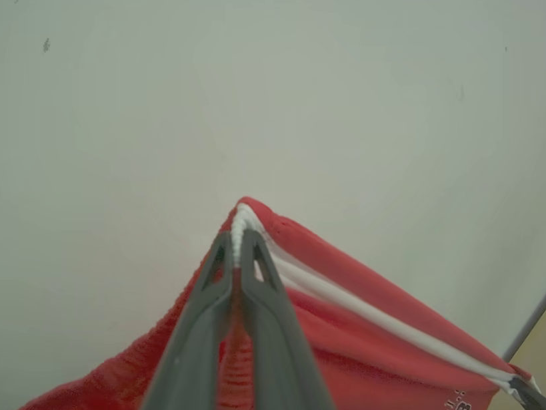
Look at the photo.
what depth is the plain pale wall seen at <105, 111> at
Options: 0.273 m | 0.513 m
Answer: 0.273 m
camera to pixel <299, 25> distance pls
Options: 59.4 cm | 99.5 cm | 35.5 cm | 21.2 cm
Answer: 35.5 cm
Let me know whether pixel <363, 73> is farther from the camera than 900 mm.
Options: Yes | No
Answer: No
